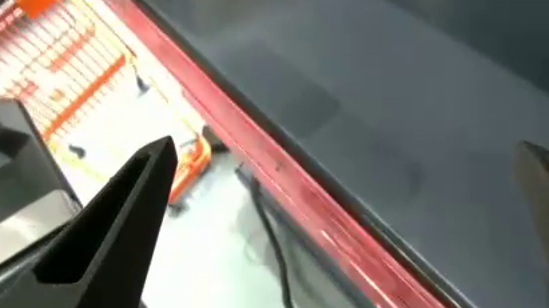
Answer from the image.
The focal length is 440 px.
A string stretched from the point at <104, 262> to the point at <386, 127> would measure 9.3 inches.
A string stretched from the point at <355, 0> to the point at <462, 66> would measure 4.3 inches.
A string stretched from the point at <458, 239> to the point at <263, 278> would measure 45.4 inches.
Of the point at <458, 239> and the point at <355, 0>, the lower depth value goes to the point at <458, 239>.
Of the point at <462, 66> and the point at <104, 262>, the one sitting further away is the point at <462, 66>.
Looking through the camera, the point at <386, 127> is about 11.5 inches away.
